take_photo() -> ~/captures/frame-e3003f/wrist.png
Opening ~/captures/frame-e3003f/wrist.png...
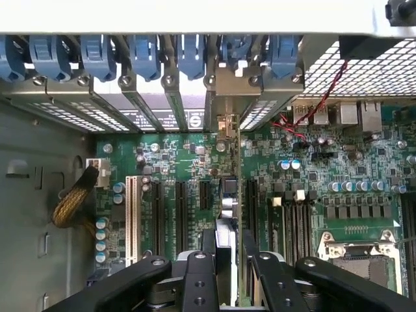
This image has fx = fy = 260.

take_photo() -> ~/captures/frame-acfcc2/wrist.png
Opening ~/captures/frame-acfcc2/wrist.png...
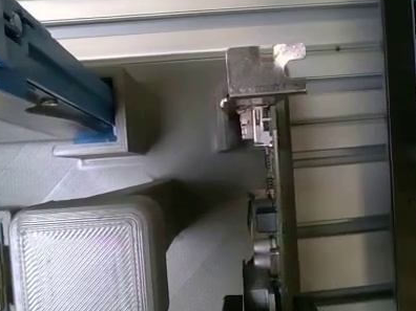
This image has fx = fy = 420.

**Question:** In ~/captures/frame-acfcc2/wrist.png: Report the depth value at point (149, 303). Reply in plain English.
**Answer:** Its depth is about 0.081 meters.

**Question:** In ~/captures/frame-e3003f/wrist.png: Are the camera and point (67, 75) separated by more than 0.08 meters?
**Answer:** Yes.

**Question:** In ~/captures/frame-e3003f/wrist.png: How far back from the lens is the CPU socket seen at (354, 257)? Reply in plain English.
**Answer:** I'd estimate 0.224 meters.

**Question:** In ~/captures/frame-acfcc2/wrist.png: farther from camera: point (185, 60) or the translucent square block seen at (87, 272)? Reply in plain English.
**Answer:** I think point (185, 60).

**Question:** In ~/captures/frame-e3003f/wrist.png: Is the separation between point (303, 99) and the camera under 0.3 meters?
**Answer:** Yes.

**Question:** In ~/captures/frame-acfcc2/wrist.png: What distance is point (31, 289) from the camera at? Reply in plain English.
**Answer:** Roughly 0.080 meters from the viewpoint.

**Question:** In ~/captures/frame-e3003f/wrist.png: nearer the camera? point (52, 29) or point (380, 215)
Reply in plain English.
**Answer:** Pretty sure it's point (52, 29).

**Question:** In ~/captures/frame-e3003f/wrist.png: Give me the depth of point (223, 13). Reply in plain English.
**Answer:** Depth: 0.081 meters.

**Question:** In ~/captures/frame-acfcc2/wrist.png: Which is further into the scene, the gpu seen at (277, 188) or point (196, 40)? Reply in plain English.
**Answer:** Farther: point (196, 40)

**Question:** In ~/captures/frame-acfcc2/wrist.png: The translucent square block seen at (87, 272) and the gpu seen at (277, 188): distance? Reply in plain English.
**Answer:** About 0.078 meters.

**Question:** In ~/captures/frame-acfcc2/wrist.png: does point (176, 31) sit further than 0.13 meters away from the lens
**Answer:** Yes.

